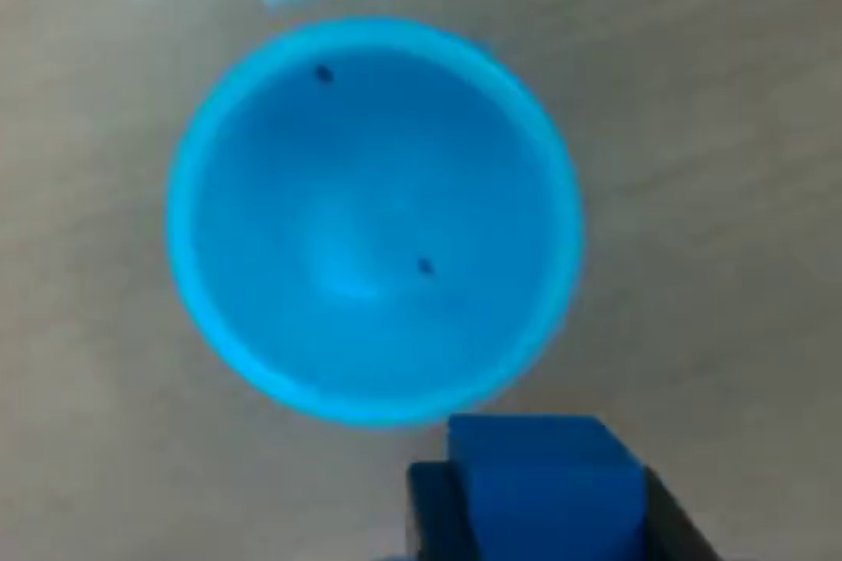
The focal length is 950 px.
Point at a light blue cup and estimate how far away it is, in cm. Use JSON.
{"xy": [376, 215], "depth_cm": 29.8}
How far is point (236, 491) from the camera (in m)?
0.33
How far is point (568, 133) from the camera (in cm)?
29.5
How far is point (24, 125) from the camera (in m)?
0.30
